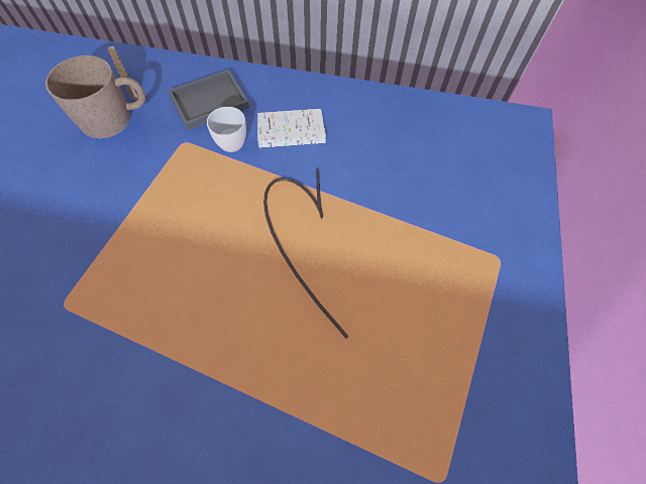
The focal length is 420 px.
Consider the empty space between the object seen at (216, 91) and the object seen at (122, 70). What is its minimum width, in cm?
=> 5cm
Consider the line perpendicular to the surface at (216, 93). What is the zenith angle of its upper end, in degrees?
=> 0 deg
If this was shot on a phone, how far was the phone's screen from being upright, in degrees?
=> 63 deg
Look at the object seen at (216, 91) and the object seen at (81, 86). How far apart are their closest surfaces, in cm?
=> 4cm
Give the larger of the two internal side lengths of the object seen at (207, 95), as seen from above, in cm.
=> 9cm
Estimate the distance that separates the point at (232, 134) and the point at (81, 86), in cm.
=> 25cm
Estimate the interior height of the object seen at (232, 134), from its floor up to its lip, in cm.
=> 4cm
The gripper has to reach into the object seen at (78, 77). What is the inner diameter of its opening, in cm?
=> 8cm
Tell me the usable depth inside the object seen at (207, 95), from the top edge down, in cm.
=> 1cm
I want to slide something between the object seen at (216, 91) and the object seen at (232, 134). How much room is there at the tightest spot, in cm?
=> 3cm
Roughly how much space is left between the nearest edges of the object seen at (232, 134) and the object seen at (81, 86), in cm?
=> 11cm
